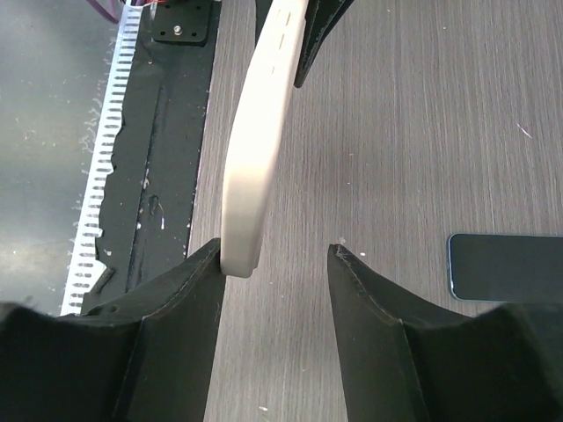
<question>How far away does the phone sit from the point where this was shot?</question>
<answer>357 mm</answer>
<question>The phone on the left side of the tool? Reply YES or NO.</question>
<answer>NO</answer>
